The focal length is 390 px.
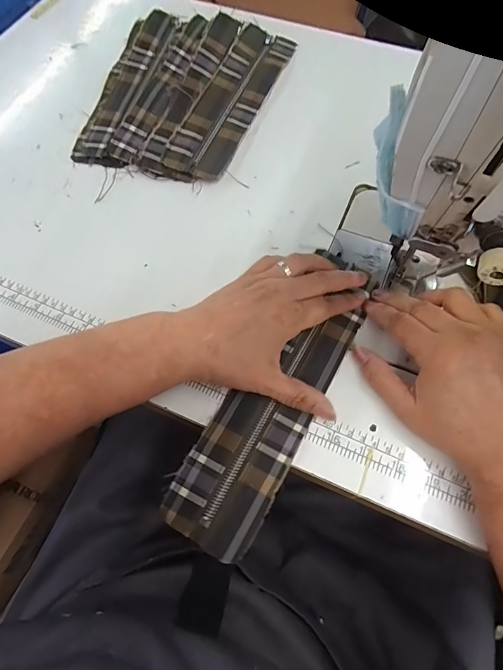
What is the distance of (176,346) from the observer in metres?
0.275

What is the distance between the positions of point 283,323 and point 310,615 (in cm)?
25.7

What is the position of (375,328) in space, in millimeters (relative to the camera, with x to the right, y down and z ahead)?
(106, -6, 335)

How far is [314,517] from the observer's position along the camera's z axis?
49.2cm

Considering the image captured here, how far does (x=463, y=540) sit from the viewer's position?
27.0 cm

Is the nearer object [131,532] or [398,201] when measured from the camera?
[398,201]

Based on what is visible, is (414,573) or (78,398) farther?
(414,573)

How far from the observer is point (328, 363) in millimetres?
321

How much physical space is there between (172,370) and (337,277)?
0.155m

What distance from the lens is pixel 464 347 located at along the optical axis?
0.871ft

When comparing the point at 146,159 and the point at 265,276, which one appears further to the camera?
the point at 146,159

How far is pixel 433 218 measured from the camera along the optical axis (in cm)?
25.9

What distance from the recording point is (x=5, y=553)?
2.436 feet

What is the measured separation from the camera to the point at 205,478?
289 mm

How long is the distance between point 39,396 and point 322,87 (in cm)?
44.1

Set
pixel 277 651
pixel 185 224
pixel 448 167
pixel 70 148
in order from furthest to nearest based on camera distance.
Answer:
pixel 70 148
pixel 185 224
pixel 277 651
pixel 448 167

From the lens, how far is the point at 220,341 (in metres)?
0.285

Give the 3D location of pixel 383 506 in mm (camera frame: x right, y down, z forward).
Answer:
(94, 123, 280)

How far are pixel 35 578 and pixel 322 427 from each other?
0.332m

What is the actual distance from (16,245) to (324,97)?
367mm

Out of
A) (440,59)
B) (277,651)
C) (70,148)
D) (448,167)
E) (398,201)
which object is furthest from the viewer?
(70,148)

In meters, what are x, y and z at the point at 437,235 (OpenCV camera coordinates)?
(0.127, -0.068, 0.267)

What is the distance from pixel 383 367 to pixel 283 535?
0.260 meters
